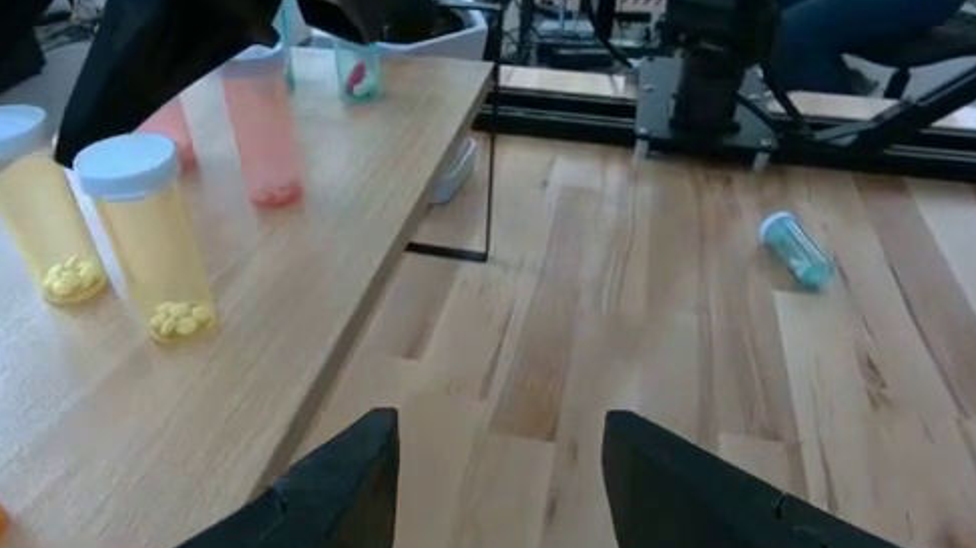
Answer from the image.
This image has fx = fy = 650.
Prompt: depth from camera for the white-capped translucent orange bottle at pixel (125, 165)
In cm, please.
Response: about 17.1 centimetres

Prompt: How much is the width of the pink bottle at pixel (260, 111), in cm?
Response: about 2.3 centimetres

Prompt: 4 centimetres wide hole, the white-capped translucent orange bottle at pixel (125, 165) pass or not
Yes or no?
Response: yes

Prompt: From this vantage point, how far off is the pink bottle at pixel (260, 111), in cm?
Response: about 24.8 centimetres

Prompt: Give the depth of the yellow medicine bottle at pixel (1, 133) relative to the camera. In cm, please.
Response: about 18.5 centimetres

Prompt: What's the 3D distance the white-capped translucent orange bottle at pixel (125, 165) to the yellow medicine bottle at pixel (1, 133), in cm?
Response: about 4.7 centimetres

